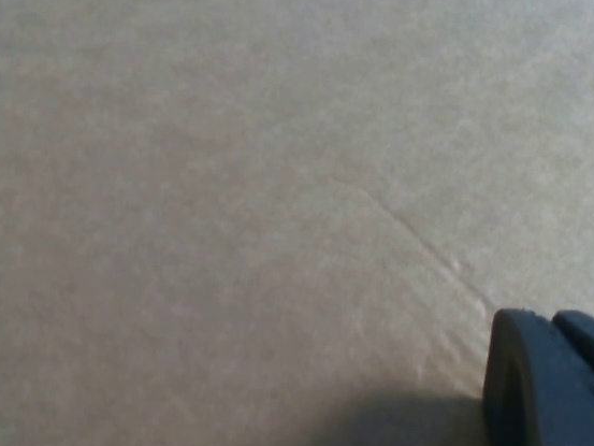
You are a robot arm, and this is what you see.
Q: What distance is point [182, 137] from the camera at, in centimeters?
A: Maybe 15.3 cm.
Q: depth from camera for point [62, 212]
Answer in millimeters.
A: That's 140 mm.
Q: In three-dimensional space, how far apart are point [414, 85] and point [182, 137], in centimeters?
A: About 6.0 cm.
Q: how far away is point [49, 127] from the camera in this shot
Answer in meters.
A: It's roughly 0.152 m from the lens.
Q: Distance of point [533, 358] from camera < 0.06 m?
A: no
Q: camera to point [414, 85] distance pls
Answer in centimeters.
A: 16.7 cm or so.
